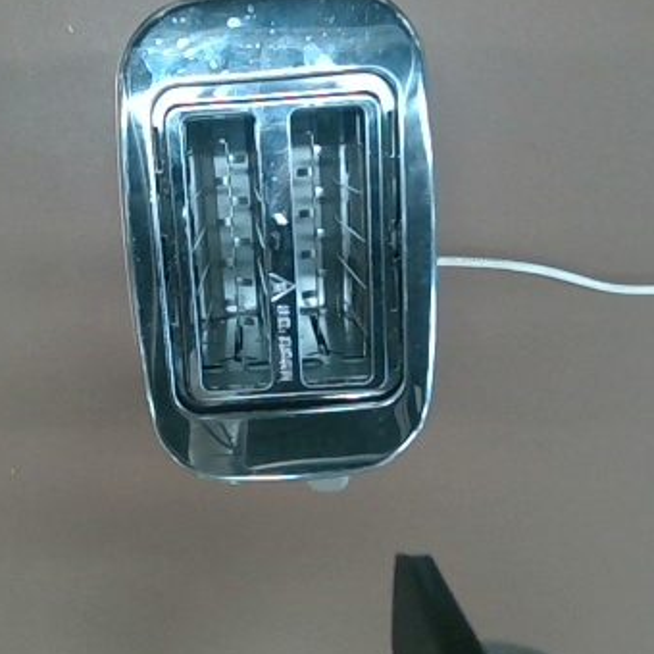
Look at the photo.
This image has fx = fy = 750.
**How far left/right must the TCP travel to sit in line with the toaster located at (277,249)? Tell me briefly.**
It comes to 3.8 centimetres to the right.

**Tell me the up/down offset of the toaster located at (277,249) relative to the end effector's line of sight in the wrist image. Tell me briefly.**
About 5.9 centimetres up.

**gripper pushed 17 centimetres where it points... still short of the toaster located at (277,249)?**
Yep

